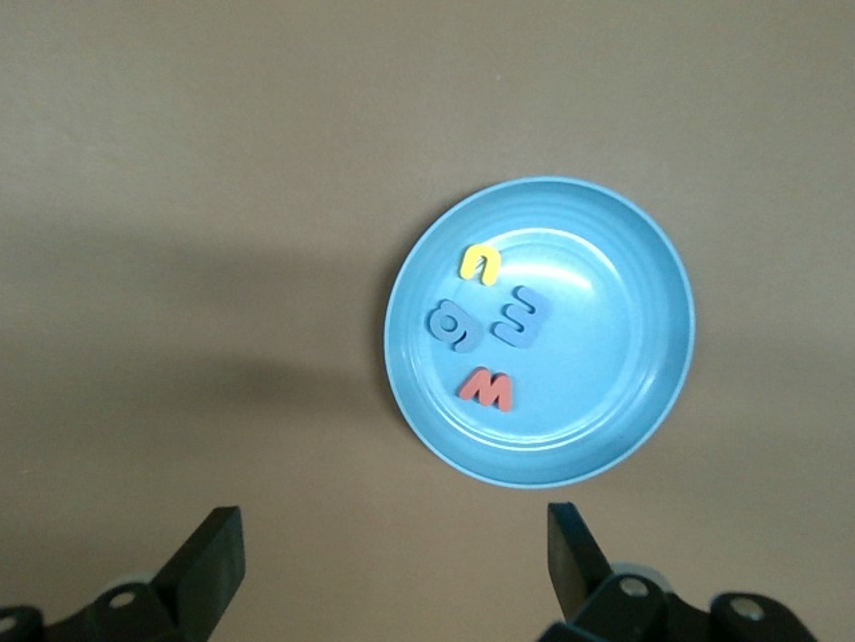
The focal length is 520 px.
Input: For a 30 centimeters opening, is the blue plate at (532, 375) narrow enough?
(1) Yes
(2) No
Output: 1
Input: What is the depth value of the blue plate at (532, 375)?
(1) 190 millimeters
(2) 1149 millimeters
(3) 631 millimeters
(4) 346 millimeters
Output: 4
